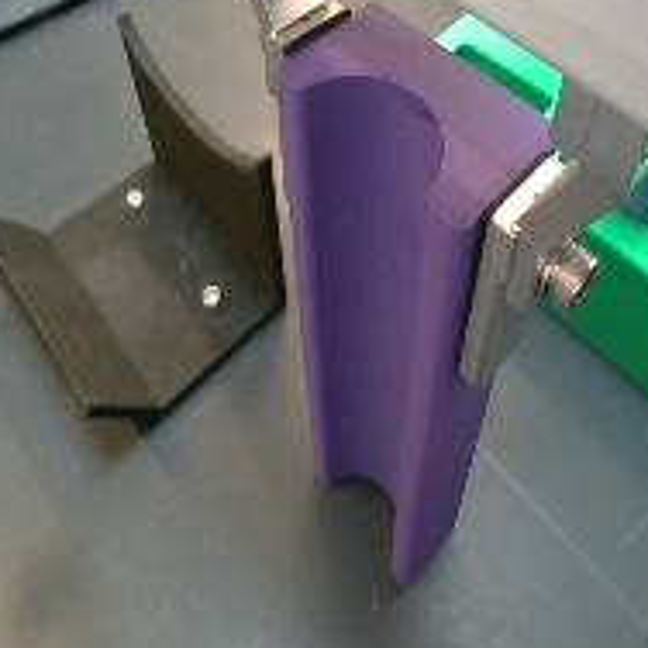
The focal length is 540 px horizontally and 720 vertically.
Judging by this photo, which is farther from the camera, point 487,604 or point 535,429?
point 535,429

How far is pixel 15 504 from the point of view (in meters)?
0.244

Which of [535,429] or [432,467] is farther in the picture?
[535,429]

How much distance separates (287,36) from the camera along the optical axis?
0.475 ft

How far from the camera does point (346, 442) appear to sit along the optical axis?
23.3cm

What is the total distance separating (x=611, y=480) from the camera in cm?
23.9

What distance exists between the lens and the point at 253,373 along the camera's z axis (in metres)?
0.274

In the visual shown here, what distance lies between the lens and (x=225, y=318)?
0.282 m

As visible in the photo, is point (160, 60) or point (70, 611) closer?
point (70, 611)

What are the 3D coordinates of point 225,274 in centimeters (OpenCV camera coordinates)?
(-5.2, -2.0, 29.6)

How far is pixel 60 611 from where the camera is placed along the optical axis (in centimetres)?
22.1

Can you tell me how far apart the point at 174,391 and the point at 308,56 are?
0.156 meters

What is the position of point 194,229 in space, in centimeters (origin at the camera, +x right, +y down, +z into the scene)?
(-7.2, -4.0, 31.3)

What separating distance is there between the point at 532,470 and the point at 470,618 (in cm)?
6.2

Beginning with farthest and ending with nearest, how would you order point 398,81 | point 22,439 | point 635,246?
1. point 22,439
2. point 635,246
3. point 398,81

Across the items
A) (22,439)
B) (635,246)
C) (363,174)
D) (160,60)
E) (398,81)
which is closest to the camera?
(398,81)

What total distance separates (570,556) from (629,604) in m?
0.027

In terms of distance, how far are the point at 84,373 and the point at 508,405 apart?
196 mm

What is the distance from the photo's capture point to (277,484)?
0.804 ft

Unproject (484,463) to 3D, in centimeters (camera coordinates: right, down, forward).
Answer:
(7.5, 4.9, 24.5)

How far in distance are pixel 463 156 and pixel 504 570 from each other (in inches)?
6.02

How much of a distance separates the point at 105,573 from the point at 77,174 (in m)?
0.201

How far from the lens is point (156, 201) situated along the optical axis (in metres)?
0.324
